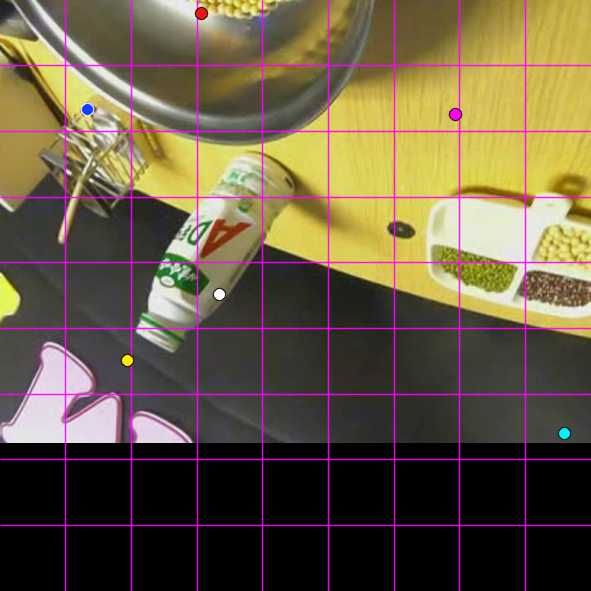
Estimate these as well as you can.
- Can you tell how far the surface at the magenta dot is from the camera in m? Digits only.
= 0.242
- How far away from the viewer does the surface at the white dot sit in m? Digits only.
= 0.379
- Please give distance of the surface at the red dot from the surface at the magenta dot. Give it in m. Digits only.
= 0.166
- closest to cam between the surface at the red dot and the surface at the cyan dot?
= surface at the red dot
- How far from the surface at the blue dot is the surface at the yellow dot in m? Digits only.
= 0.449
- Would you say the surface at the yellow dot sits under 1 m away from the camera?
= yep
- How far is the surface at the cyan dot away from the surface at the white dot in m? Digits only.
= 0.406
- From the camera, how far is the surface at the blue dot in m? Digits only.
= 0.470
